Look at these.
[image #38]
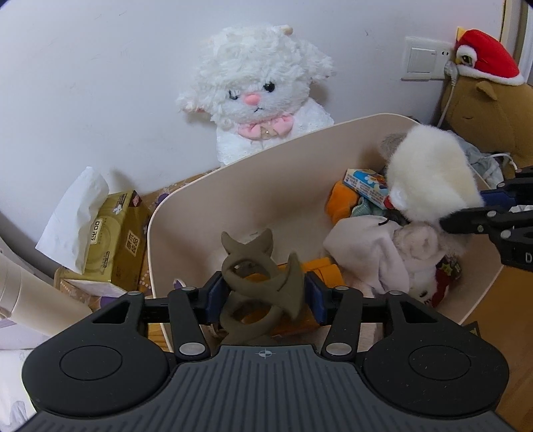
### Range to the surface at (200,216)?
The depth is 23 cm.

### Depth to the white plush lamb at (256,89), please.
Somewhere near 20 cm.

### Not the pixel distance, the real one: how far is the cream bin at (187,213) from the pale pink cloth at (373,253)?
It's about 16 cm.

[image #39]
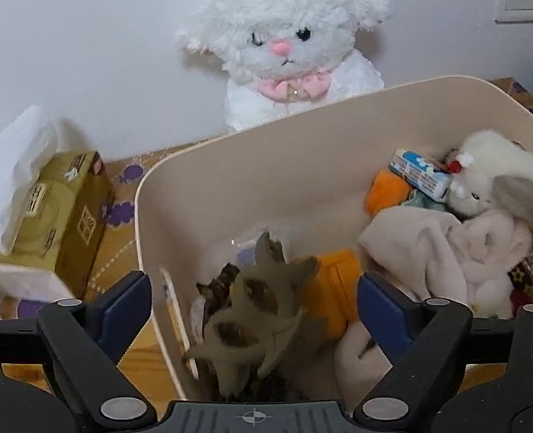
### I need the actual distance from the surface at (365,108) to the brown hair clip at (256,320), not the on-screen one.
I'd say 19 cm.

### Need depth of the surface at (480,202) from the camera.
It's 27 cm away.

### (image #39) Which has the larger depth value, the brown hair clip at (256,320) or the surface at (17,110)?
The surface at (17,110), by depth.

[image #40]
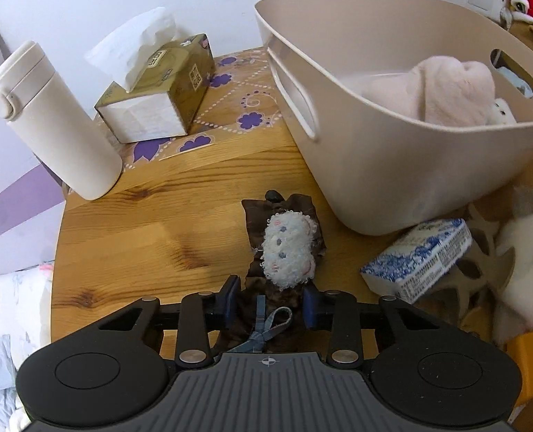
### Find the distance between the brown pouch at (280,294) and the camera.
About 12 cm from the camera.

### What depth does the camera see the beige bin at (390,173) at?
Somewhere near 10 cm.

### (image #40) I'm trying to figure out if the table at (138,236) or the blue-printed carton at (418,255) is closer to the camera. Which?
The blue-printed carton is closest.

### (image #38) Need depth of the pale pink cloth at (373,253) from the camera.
Around 17 cm.

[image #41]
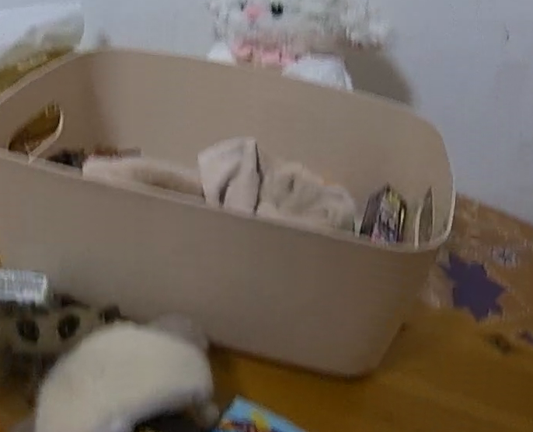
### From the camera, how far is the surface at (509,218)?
I'd estimate 55 cm.

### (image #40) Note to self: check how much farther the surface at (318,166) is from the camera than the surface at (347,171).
4 cm.

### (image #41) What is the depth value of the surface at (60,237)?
Somewhere near 34 cm.

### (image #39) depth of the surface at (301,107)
The surface at (301,107) sits about 33 cm away.

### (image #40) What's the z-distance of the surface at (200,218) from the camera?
Approximately 21 cm.

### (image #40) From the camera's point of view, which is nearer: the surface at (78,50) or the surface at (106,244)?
Should be the surface at (106,244).

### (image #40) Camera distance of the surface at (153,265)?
Around 19 cm.

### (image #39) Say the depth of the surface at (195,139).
48 cm or so.

